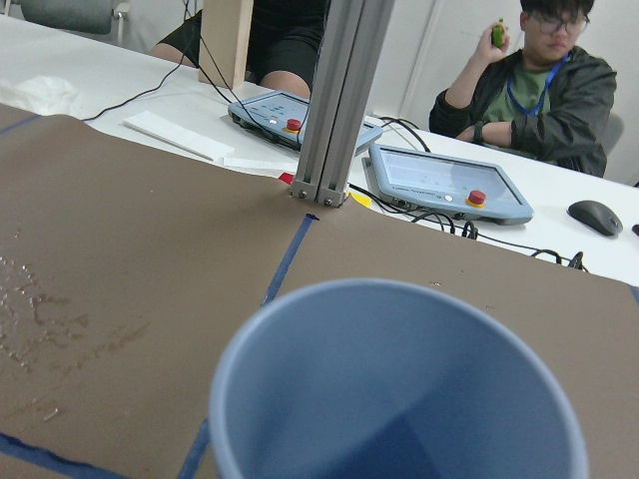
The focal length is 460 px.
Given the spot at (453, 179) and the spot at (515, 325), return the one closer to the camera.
spot at (515, 325)

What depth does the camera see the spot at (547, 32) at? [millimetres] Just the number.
1343

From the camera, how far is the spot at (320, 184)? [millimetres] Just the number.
556

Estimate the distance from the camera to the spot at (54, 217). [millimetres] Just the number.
454

